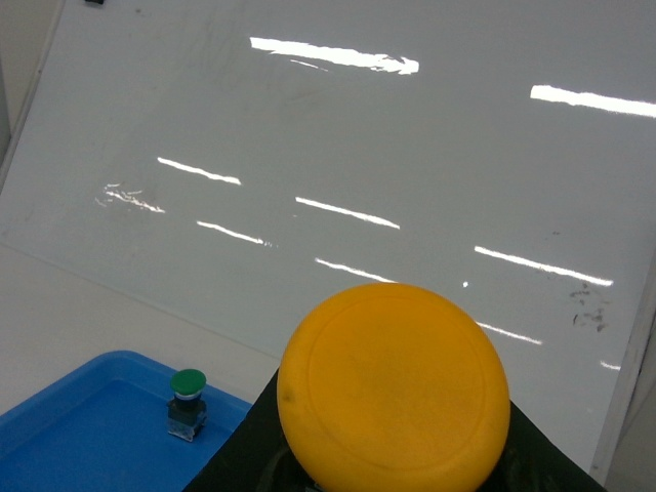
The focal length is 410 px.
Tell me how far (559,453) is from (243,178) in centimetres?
68.4

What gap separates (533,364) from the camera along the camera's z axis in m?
0.556

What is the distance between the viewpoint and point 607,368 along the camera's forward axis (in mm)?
534

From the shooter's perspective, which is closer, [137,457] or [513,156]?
[137,457]

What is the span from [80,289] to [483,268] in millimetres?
675

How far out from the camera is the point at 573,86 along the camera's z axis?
57.1 centimetres

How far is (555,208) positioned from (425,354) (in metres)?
0.584

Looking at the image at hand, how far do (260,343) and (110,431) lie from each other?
0.247 m

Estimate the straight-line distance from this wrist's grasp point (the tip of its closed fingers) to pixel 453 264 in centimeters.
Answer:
52.0

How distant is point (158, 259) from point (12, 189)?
39.7cm

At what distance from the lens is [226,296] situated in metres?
0.686

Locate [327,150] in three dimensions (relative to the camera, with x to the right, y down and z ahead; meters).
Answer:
(-0.013, -0.165, 0.665)

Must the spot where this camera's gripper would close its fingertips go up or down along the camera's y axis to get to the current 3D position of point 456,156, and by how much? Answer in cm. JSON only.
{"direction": "up", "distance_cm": 16.5}

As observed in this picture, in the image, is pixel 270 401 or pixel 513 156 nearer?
pixel 270 401

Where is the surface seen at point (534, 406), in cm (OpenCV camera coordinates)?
(27.0, 21.1, 55.1)

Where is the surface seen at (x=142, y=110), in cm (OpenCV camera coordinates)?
(-36.6, -26.9, 77.5)

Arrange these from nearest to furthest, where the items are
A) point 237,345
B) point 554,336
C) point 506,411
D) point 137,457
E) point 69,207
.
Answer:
point 506,411 → point 137,457 → point 554,336 → point 237,345 → point 69,207

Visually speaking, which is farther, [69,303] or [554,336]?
[69,303]

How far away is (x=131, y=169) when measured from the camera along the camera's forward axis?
767 mm

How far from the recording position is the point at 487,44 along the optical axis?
0.607 meters

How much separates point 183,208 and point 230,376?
319 mm

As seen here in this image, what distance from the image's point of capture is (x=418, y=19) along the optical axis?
640 millimetres

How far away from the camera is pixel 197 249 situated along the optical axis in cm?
71.0

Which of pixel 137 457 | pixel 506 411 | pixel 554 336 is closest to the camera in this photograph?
pixel 506 411

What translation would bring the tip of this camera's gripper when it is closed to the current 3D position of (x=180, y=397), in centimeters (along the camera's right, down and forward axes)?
(-17.5, 13.4, 33.7)

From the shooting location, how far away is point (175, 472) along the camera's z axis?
0.425 m

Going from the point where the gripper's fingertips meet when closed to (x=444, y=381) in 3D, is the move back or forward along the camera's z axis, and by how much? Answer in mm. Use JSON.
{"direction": "back", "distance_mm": 37}
